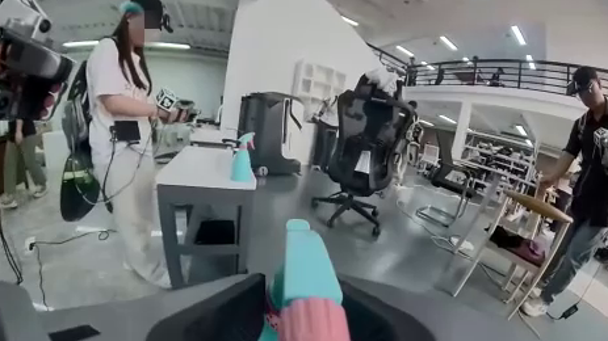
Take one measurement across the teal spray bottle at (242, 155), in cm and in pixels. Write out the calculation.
Actual size ≈ 19.8 cm
Endpoints: (242, 135), (242, 181)
Apparent size = 181 - 135 = 46 px
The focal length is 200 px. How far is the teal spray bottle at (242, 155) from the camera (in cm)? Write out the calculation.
Distance from the camera = focal length × actual size / apparent size = 200 × 19.8 / 46 = 86.1 cm
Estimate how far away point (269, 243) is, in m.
1.308
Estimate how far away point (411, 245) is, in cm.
148.1
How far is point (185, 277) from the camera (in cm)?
96.0
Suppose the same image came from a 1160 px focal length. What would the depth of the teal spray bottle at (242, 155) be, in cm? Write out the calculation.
Distance from the camera = focal length × actual size / apparent size = 1160 × 19.8 / 46 = 499.3 cm
